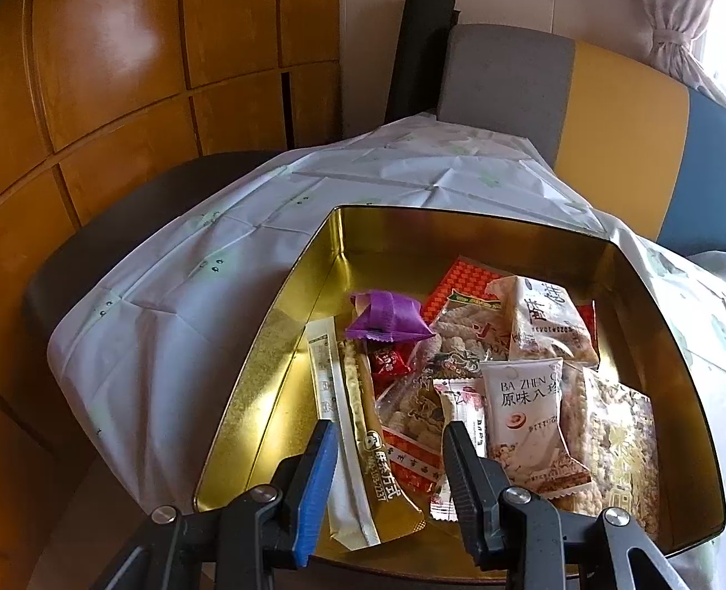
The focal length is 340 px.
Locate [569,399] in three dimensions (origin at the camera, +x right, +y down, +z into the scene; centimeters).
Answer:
(10.9, 5.3, 15.1)

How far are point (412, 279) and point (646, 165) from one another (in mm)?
891

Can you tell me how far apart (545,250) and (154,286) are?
38.7 cm

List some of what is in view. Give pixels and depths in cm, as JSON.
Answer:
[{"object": "small red sweet", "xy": [389, 360], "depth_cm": 20.3}, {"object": "long gold stick pack", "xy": [369, 440], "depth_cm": 15.4}, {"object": "purple-wrapped sweet", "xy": [386, 318], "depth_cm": 21.3}, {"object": "gold tin", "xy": [291, 340], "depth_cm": 23.5}]

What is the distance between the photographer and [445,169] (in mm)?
483

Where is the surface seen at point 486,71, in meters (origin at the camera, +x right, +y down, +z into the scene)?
(0.334, -0.658, 0.786)

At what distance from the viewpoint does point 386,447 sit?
0.167m

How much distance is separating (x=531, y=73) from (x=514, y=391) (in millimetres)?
963

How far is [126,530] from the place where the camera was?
5.52 inches

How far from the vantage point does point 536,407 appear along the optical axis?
0.488 feet

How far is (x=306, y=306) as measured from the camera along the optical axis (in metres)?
0.260

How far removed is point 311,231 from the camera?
1.205 ft

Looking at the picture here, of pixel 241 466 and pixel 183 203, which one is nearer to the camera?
pixel 241 466

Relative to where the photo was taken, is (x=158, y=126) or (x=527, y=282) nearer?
(x=527, y=282)

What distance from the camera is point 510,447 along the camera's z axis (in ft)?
0.458

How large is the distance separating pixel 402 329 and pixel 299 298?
3.14 inches

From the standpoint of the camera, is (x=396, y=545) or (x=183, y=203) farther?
(x=183, y=203)

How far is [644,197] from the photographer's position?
69.3 cm
